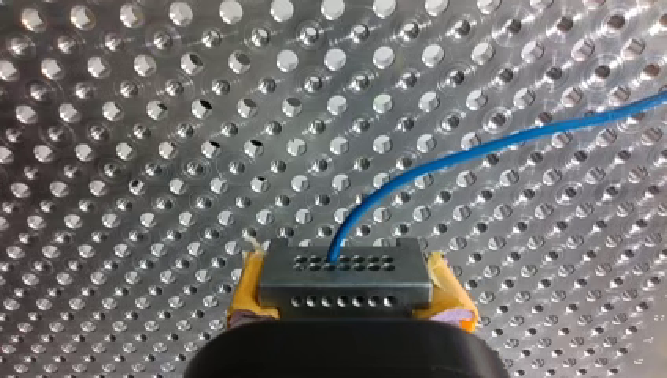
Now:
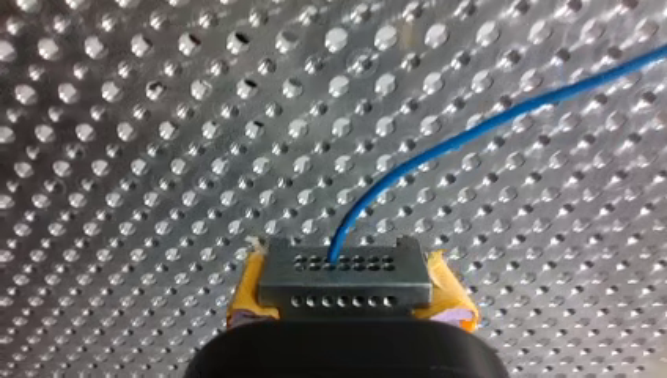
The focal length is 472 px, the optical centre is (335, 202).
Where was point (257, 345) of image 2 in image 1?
on the gripper
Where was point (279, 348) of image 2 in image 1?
on the gripper
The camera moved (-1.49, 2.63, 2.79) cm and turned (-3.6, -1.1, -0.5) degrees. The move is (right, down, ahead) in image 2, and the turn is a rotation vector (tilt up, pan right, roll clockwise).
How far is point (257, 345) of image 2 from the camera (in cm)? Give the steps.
Same point in image 1: it moves with the camera, so can't triangulate
Depth by eye ≈ 7.8 cm
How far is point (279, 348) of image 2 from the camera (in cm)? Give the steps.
Same point in image 1: it moves with the camera, so can't triangulate
Depth by eye ≈ 7.7 cm
